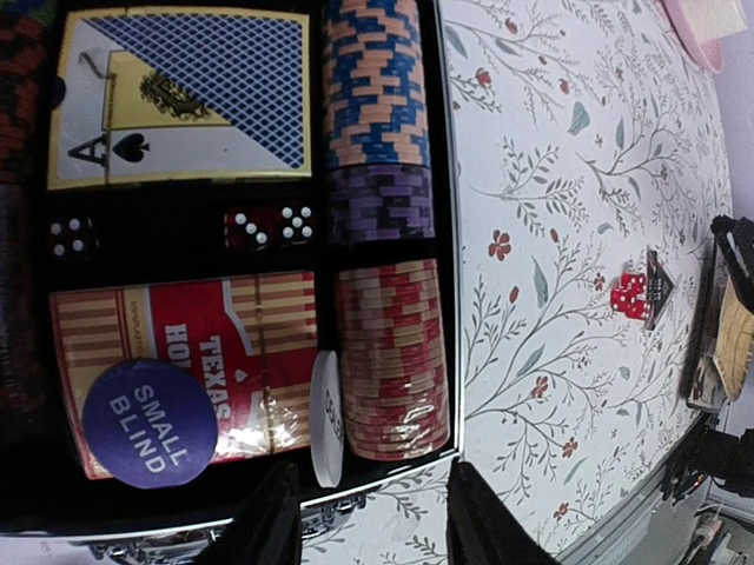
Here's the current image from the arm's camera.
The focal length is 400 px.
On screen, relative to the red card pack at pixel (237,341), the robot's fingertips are lower.
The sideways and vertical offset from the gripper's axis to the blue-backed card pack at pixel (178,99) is 6.3 centimeters to the left and 9.1 centimeters up.
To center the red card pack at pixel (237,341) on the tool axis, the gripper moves 4.5 centimeters to the left and 1.4 centimeters up.
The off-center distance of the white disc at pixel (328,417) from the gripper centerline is 1.5 centimeters to the left.
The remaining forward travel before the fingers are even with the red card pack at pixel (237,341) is 4.2 centimeters.
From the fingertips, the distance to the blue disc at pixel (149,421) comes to 7.4 centimeters.
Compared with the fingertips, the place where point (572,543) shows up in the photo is lower.
